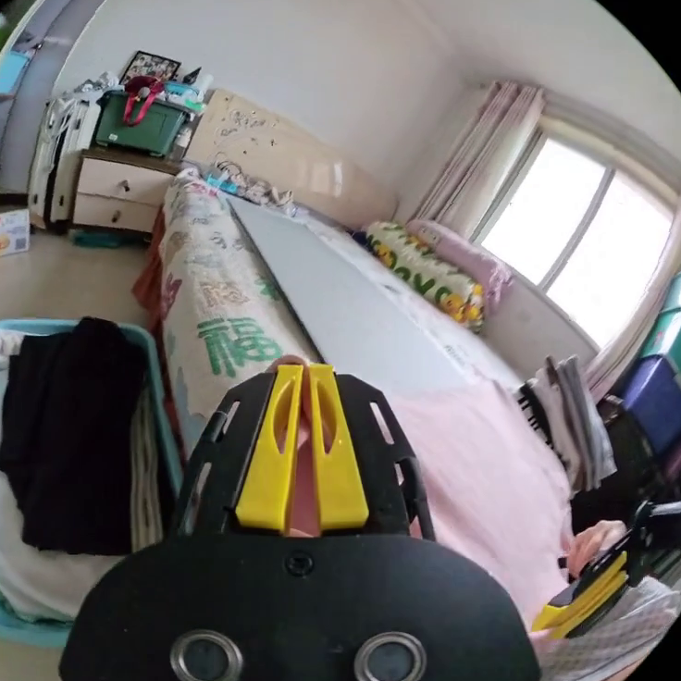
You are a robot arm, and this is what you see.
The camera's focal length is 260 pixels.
[INFO] measured distance the surface at (538, 329) to the surface at (353, 213): 2.1 metres
[INFO] viewer distance to the surface at (167, 481): 0.3 metres
[INFO] lens-to-surface at (353, 213) distance: 2.6 metres
[INFO] d(the surface at (299, 215), the surface at (457, 213)): 1.6 metres
[INFO] true distance the surface at (167, 481) to the surface at (456, 375): 0.7 metres
